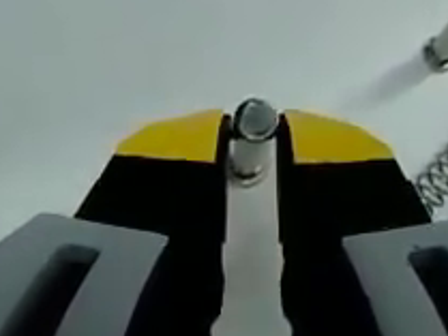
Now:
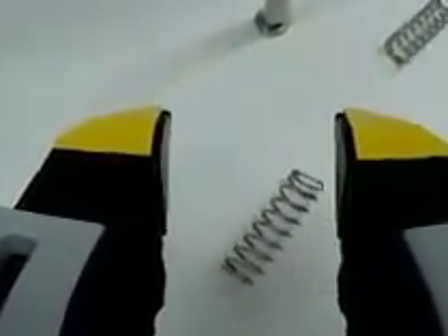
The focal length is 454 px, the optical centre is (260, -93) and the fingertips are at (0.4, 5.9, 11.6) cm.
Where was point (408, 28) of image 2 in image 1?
[443, 159]
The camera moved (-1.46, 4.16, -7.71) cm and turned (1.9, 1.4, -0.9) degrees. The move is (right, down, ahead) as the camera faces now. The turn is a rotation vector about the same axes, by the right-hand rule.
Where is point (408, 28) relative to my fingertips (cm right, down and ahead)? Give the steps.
Match in image 1: (443, 159)
Lens distortion: too large to triangulate
Estimated depth ~ 21.3 cm
Right of the camera ~ 7.4 cm
Down from the camera ~ 6.1 cm
Offset = (right, down, depth) - fingertips = (7.4, 6.1, 21.3) - (0.4, 5.9, 11.6) = (7.0, 0.2, 9.7) cm
Between the fingers? no
